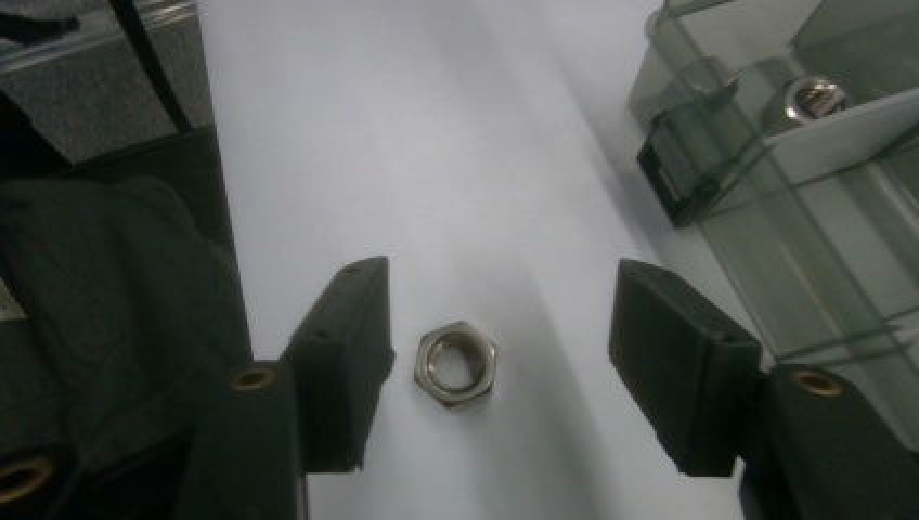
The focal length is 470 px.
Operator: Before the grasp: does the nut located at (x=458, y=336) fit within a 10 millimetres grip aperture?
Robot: no
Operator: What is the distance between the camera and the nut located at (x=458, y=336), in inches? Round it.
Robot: I'd estimate 5 inches.
